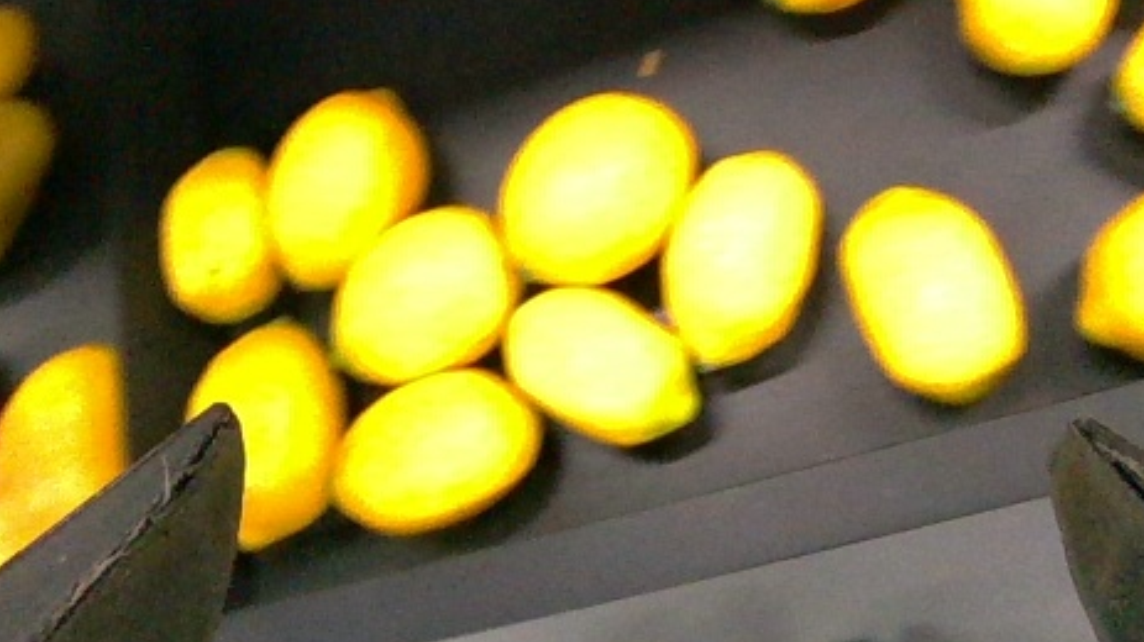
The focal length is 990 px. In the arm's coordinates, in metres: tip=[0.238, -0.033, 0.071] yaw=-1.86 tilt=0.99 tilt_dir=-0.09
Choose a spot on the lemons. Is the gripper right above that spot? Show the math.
Lemons: at (596, 186)
Spot straight below the gripper: (811, 613)
Error right in the picture: about -0.062 m
Error up in the picture: about 0.144 m
Picture right, in the arm's axes = (cos(yaw), sin(yaw)) = (cos(-1.86), sin(-1.86)) = (-0.285, -0.958)
Picture up, in the arm's axes = (-sin(yaw), cos(yaw)) = (0.958, -0.285)
Move = error right * picture right + error up * picture up = -0.062 * (-0.285, -0.958) + 0.144 * (0.958, -0.285) = (0.156, 0.018) m
Goal = tip + move = (0.238, -0.033) + (0.156, 0.018) = (0.394, -0.015) m
Length of the move = sqrt(0.156^2 + 0.018^2) = 0.157 m
Lined up (within 0.02 m)? 0.157 >= 0.02, so no
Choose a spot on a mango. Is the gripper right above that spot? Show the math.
Mango: at (55, 450)
Spot straight below the gripper: (811, 613)
Error right in the picture: about -0.283 m
Error up in the picture: about 0.058 m
Picture right, in the arm's axes = (cos(yaw), sin(yaw)) = (cos(-1.86), sin(-1.86)) = (-0.285, -0.958)
Picture up, in the arm's axes = (-sin(yaw), cos(yaw)) = (0.958, -0.285)
Move = error right * picture right + error up * picture up = -0.283 * (-0.285, -0.958) + 0.058 * (0.958, -0.285) = (0.136, 0.255) m
Goal = tip + move = (0.238, -0.033) + (0.136, 0.255) = (0.374, 0.222) m
Length of the move = sqrt(0.136^2 + 0.255^2) = 0.289 m
Lined up (within 0.02 m)? 0.289 >= 0.02, so no
